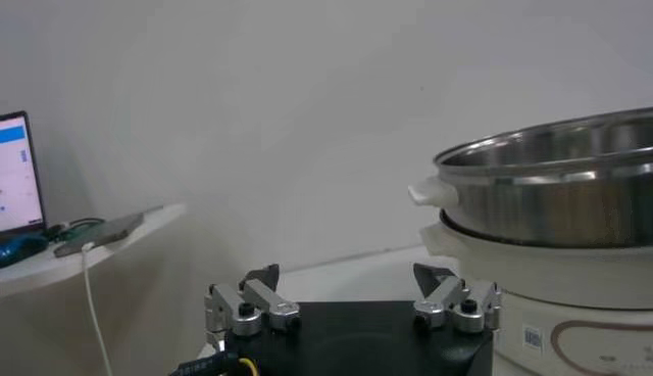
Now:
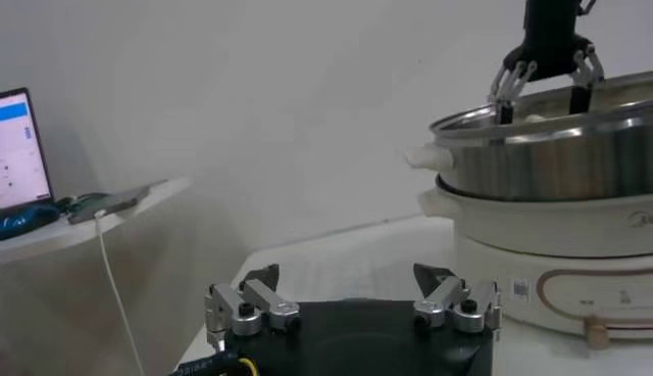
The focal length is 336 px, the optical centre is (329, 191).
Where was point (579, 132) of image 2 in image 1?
[593, 175]
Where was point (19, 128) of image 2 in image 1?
[16, 151]
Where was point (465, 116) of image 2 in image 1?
[470, 147]
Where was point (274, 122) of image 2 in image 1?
[274, 148]
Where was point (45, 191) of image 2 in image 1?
[37, 216]
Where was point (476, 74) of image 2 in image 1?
[479, 102]
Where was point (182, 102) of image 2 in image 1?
[181, 127]
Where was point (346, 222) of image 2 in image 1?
[346, 250]
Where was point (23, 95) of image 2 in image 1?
[22, 118]
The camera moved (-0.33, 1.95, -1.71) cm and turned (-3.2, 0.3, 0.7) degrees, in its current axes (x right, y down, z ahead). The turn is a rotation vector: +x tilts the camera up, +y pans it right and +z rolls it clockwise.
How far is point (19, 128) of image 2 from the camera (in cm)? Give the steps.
In image 1: (16, 151)
Lens distortion: small
With the camera's turn undone = (16, 151) rotated by (3.2, -0.3, -0.7) degrees = (10, 135)
Disparity in x = 10 - 19 = -9 px, too small to triangulate
Depth by eye ≈ 66.9 cm
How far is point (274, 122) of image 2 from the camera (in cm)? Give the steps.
In image 1: (274, 148)
Lens distortion: small
With the camera's turn undone = (274, 148) rotated by (3.2, -0.3, -0.7) degrees = (271, 129)
Disparity in y = 129 - 122 = 7 px, too small to triangulate
Depth by eye ≈ 72.6 cm
